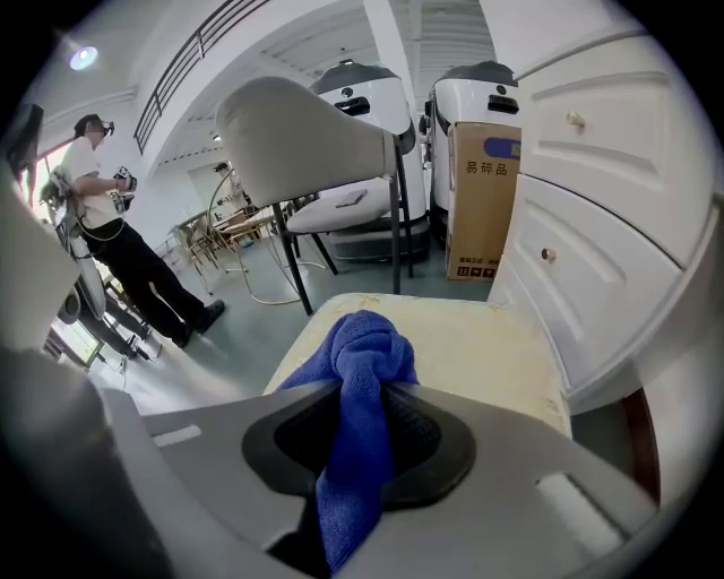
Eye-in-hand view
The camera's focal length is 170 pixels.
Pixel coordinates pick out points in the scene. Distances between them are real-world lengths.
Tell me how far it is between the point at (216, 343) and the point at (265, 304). Roughly 37.7 centimetres.
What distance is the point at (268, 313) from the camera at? Around 90.5 centimetres.
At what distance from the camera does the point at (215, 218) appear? Depth: 218.5 centimetres.
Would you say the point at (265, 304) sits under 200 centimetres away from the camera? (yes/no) Yes
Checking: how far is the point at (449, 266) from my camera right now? Somewhere near 75.8 centimetres.
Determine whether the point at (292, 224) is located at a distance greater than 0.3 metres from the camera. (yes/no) Yes
